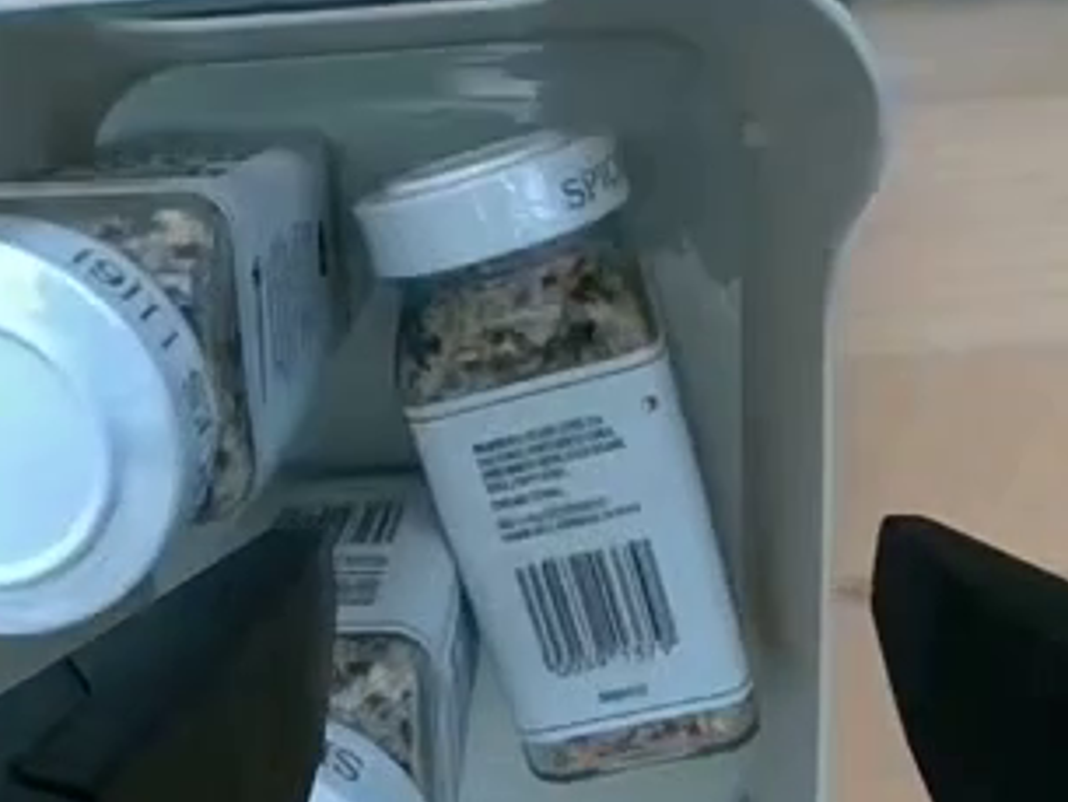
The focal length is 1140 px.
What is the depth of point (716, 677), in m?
0.182
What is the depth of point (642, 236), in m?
0.210
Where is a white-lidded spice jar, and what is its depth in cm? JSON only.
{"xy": [47, 362], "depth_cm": 11.2}
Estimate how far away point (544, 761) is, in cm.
19.2
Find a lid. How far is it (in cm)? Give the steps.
Location: (491, 201)
Edge pixels: (367, 238), (618, 163)
Size in the image = √((618 − 367)² + (238 − 163)²) = 262 px
Actual size ≈ 4.0 cm
Distance = focal length × actual size ÷ size in the image = 1140 × 4.0 ÷ 262 = 17.4 cm
